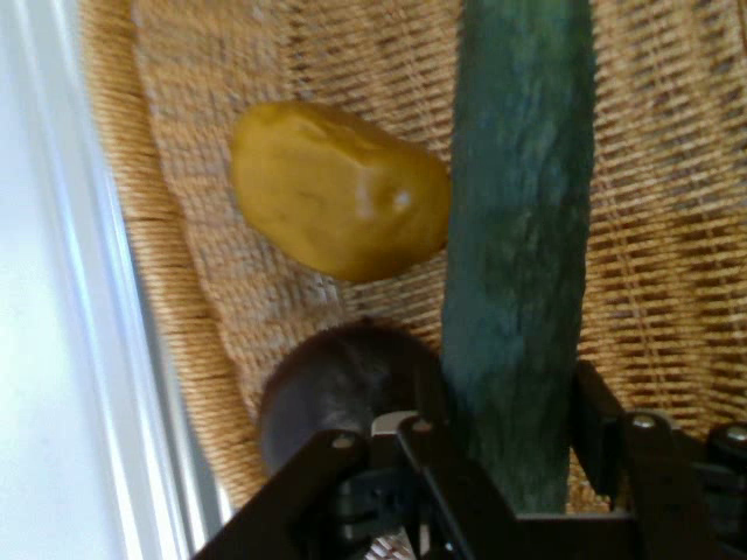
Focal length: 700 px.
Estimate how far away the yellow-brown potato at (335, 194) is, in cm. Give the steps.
True size ≈ 6.0 cm
Endpoints: (303, 264), (369, 123)
Apparent size = √((369 - 303)² + (264 - 123)²) = 156 px
Depth = focal length × true size / apparent size = 700 × 6.0 / 156 = 26.9 cm
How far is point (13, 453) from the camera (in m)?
0.460
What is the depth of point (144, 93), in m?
0.283
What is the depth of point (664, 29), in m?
0.242
